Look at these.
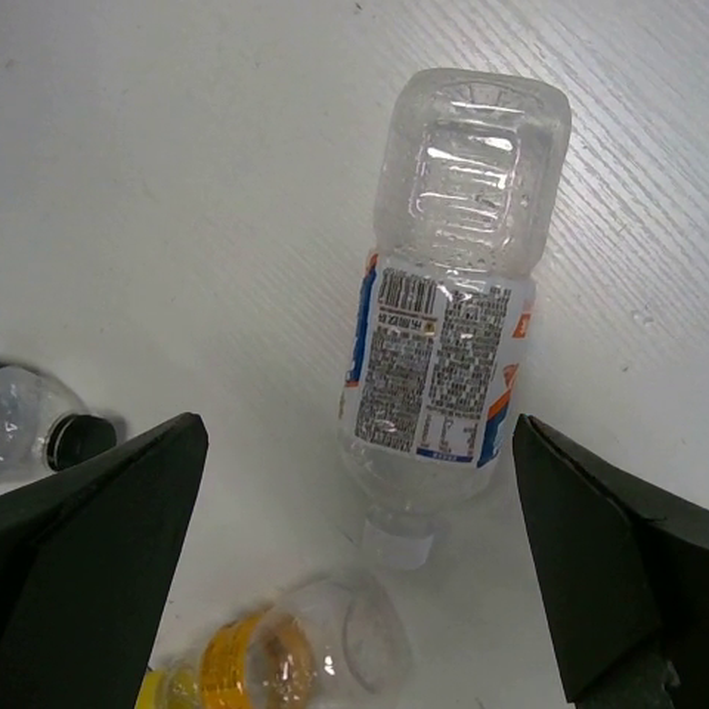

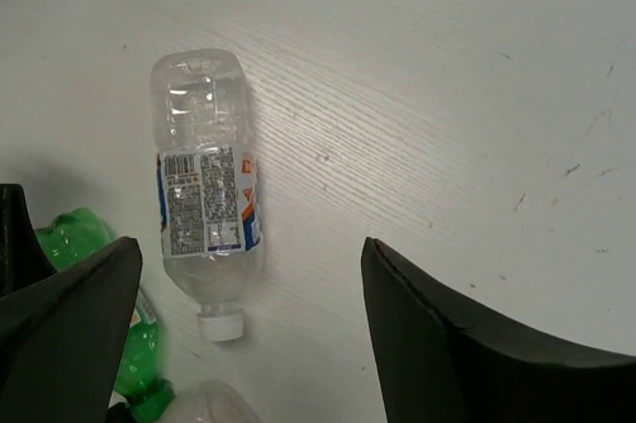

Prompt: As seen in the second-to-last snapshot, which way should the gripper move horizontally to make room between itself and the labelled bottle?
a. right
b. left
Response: b

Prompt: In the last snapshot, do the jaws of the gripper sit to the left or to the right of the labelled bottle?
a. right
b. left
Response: a

